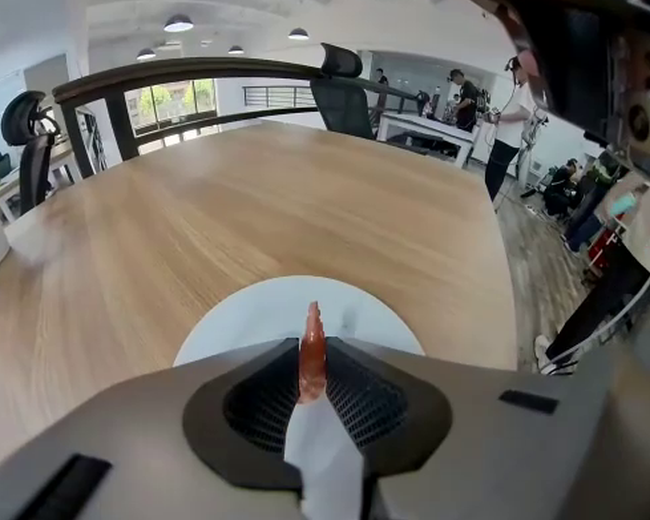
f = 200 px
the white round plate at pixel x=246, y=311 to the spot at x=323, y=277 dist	0.068 metres.
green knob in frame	No.
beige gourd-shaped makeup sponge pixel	Beige gourd-shaped makeup sponge not visible.
